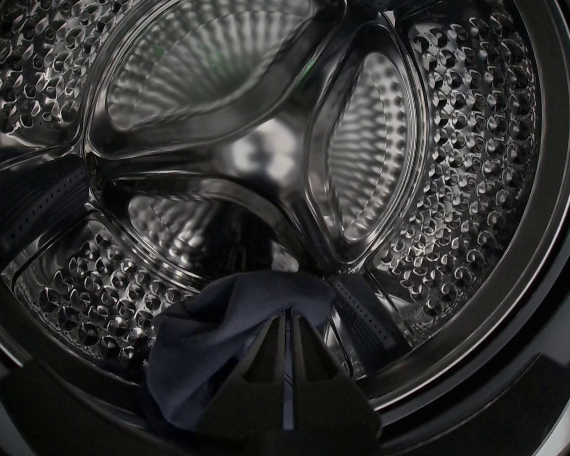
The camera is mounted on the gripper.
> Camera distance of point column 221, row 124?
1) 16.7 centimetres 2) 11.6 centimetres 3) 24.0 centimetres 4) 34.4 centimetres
1)
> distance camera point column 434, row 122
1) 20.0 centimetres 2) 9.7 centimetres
1)
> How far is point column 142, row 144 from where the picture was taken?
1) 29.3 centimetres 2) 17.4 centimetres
2)
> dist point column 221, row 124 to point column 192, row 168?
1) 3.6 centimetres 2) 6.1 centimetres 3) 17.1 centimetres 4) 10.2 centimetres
2)
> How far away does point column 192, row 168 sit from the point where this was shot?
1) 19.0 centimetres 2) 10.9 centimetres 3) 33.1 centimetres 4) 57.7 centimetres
1)
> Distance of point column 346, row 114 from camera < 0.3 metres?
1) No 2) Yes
2)
